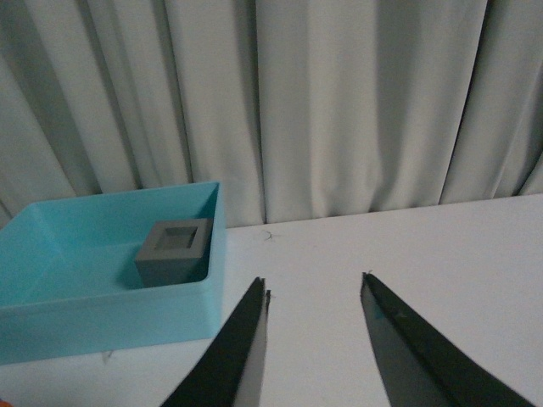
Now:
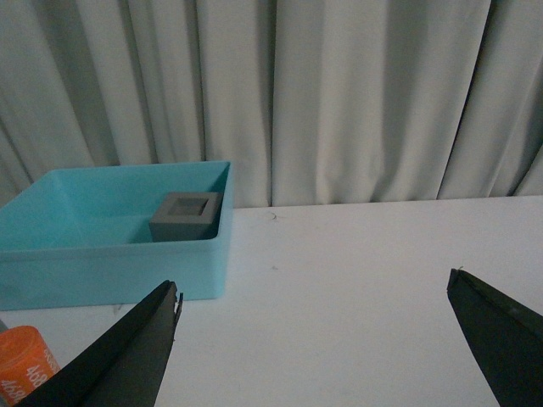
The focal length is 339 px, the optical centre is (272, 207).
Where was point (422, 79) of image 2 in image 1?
[417, 82]
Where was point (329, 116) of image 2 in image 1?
[321, 127]
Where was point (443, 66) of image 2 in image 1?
[439, 67]
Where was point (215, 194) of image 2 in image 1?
[205, 221]
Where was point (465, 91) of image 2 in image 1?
[464, 92]
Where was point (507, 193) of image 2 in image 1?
[512, 193]
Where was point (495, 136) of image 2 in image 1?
[498, 135]
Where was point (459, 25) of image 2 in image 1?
[455, 23]
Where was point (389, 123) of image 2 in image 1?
[384, 129]
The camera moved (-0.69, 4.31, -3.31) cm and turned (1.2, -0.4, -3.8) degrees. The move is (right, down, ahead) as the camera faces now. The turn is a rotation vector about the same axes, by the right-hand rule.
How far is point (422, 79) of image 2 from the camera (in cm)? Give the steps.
Same point in image 1: (417, 82)
Lens distortion: small
Corrected for the turn = (417, 82) rotated by (-1.2, 0.4, 3.8) degrees = (426, 100)
Shift in y = 100 − 79 = 21 px
Pixels from centre = 100 − 207 = -107 px
Depth = (focal length × move down − pixels from centre × move ahead) ÷ shift = (339 × 4.31 − (-107) × (-3.31)) ÷ 21 = (1461.09 − 354.17) ÷ 21 = 1106.92 ÷ 21 = 52.7 cm
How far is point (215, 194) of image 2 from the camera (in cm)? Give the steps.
Same point in image 1: (205, 221)
Lens distortion: small
Corrected for the turn = (205, 221) rotated by (-1.2, 0.4, 3.8) degrees = (206, 224)
Shift in y = 224 − 194 = 30 px
Pixels from centre = 224 − 207 = 17 px
Depth = (focal length × move down − pixels from centre × move ahead) ÷ shift = (339 × 4.31 − 17 × (-3.31)) ÷ 30 = (1461.09 − (-56.27)) ÷ 30 = 1517.36 ÷ 30 = 50.6 cm
